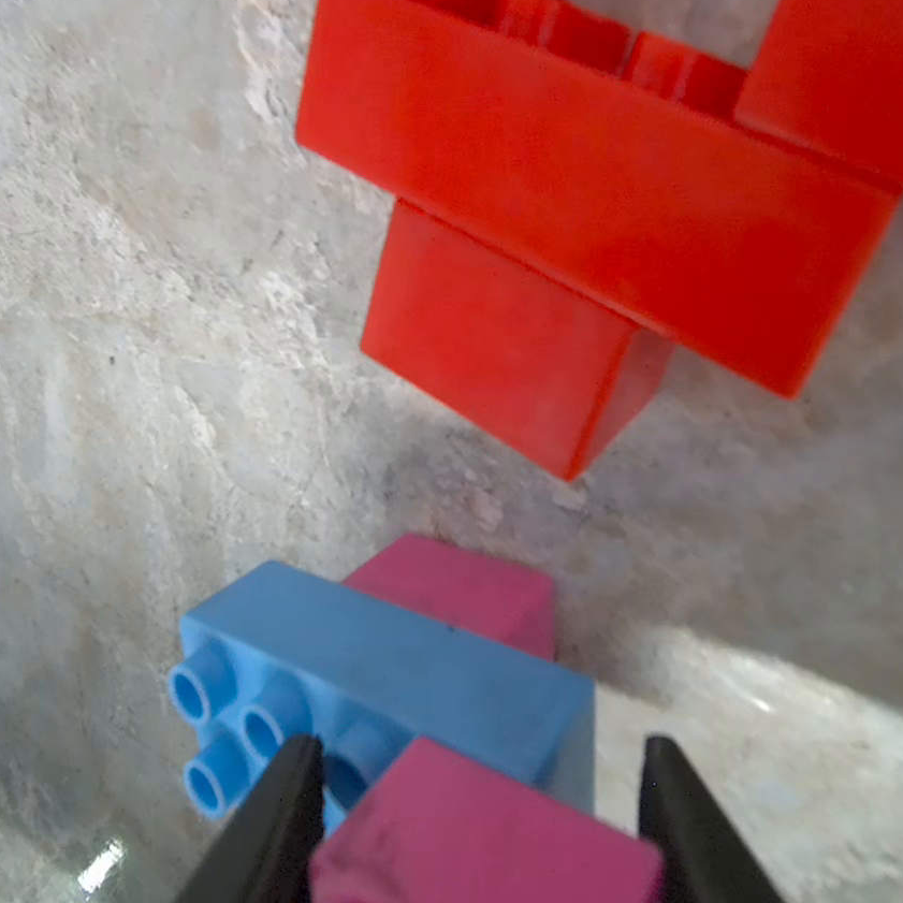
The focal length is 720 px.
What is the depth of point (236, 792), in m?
0.110
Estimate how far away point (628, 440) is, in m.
0.110
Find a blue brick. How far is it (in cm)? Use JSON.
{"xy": [305, 659], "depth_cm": 10.3}
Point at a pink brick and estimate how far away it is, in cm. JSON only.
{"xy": [484, 896], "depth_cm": 7.1}
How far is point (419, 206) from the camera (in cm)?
8.2
